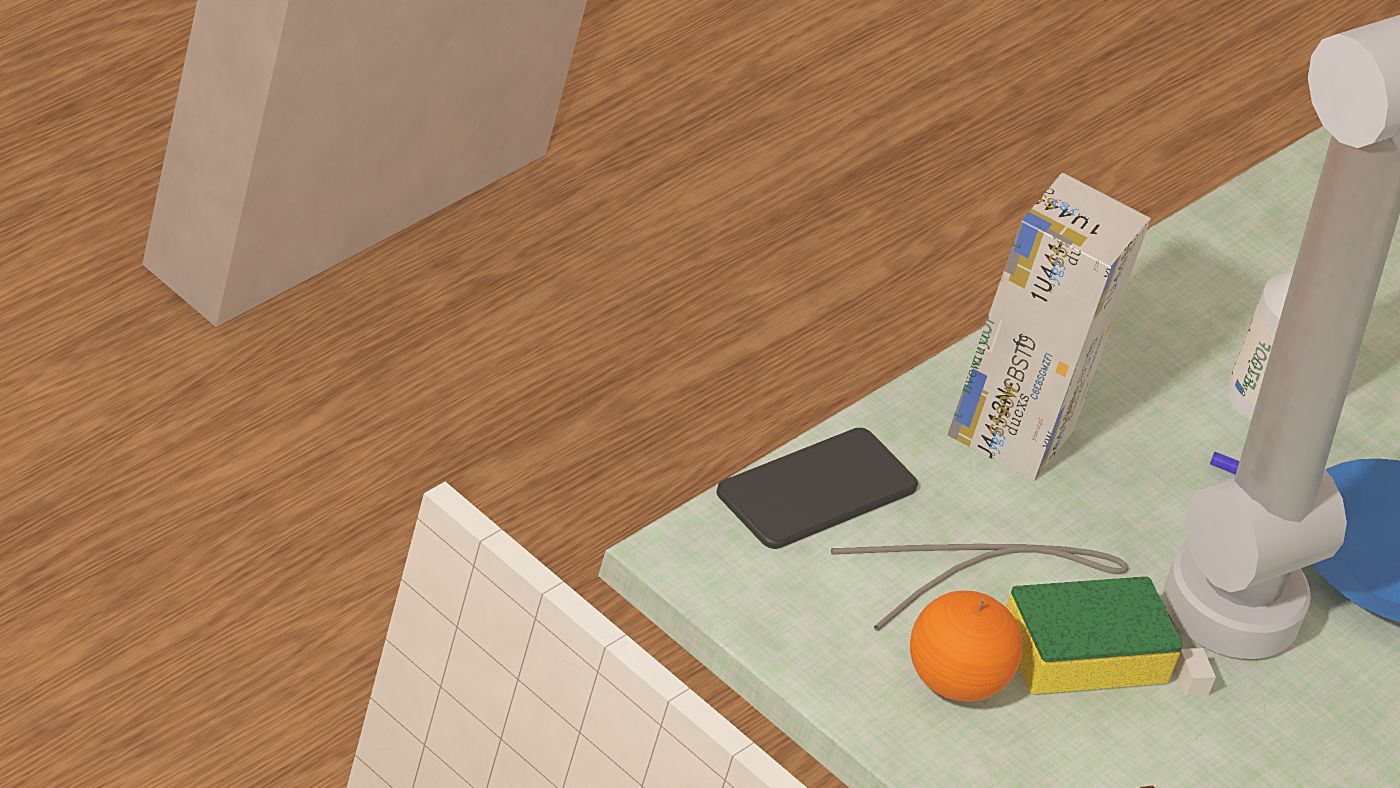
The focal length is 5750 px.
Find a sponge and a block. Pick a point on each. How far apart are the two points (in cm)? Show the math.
Sponge: pixel (1093, 634), depth: about 404.0 cm
Block: pixel (1194, 672), depth: about 406.5 cm
Gap in the image plane: about 7.8 cm
Depth gap = 406.5 - 404.0 = 2.5 cm
Distance = sqrt(gap in the image plane^2 + depth gap^2) = sqrt(7.8^2 + 2.5^2) = 8.2 cm
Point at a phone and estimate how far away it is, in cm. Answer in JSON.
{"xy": [816, 487], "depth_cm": 413.5}
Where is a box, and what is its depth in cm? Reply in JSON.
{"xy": [1048, 325], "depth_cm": 411.6}
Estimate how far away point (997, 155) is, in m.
5.91
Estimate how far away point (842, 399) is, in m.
5.58
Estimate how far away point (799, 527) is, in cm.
410.0
